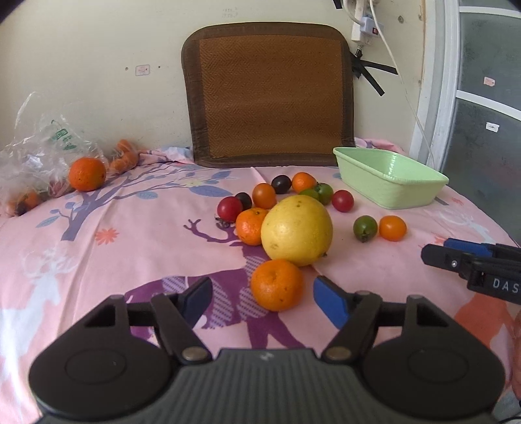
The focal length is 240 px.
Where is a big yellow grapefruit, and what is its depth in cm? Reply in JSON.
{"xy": [297, 228], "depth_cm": 18.6}
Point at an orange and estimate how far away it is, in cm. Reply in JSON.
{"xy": [277, 281], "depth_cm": 16.8}
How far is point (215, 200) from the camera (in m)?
0.32
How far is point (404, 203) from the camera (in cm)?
32.0
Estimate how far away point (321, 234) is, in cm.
18.9
